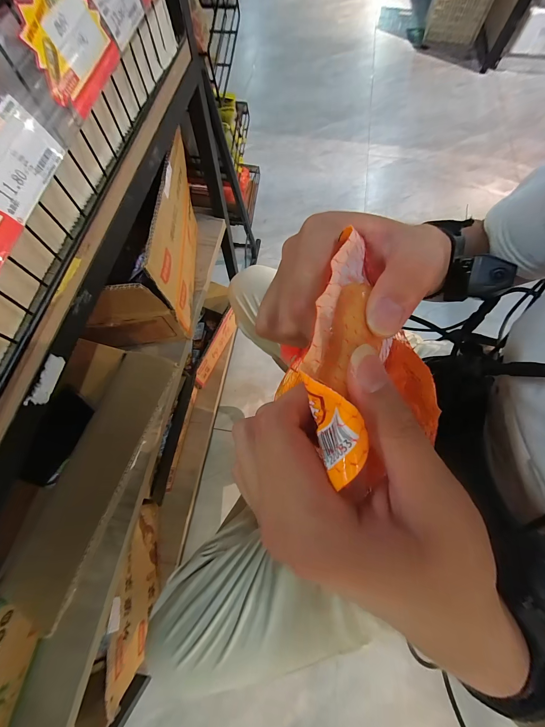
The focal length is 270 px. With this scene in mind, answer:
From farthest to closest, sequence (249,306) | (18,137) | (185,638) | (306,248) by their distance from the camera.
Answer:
(249,306) > (185,638) > (18,137) > (306,248)

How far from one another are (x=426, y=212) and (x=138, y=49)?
4.826ft

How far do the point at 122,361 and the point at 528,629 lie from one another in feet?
1.730

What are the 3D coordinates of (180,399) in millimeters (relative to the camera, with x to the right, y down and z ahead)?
(-290, 112, 862)

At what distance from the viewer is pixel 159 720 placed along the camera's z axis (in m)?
0.756

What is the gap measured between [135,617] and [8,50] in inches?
37.30

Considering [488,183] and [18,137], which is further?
[488,183]

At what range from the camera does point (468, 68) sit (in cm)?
177.0

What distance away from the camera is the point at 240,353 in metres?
1.100

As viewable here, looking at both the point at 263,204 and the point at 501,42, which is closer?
the point at 263,204

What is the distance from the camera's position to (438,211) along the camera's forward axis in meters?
1.382

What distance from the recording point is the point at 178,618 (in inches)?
15.25

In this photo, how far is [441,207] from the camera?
1.389m

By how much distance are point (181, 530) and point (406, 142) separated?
7.050 feet

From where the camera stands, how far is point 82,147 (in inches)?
10.60

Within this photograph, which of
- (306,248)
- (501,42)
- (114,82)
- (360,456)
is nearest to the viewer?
(360,456)

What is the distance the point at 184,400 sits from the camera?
87.0 centimetres

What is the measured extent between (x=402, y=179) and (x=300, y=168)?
535 millimetres

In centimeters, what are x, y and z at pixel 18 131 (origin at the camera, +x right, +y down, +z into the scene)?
(-18.1, -16.6, 19.5)

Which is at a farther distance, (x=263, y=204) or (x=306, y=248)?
(x=263, y=204)

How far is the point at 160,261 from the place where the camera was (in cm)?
43.3

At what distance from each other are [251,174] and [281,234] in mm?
277

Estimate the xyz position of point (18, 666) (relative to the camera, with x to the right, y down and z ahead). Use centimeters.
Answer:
(-36.4, 43.6, 39.2)
